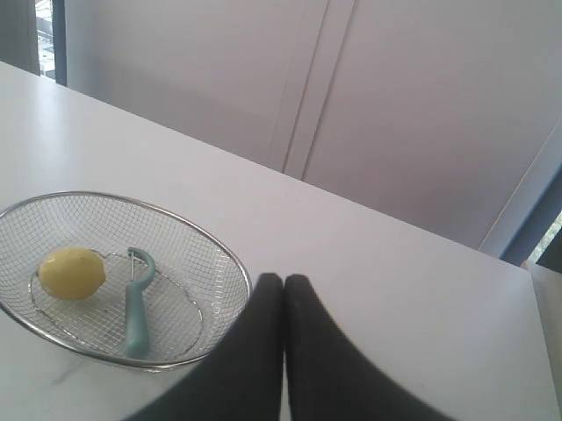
What depth would a depth sensor at the camera report for the surface at (97,396)?
About 41.7 cm.
Camera-to-surface at (551,201) range?
About 112.9 cm.
distance camera the surface at (388,180)
About 125.5 cm.
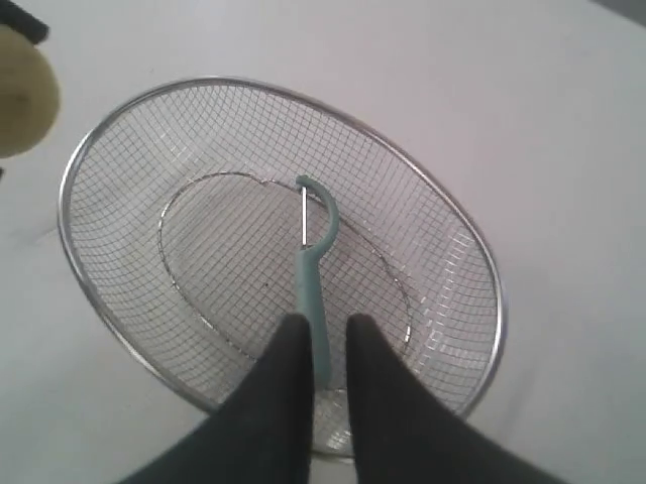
What depth would a depth sensor at the camera report for the lemon @ (20,91)?
About 18.9 cm.
Camera-to-peeler @ (310,273) range?
About 36.3 cm.
distance camera the basket @ (495,292)
About 31.2 cm.
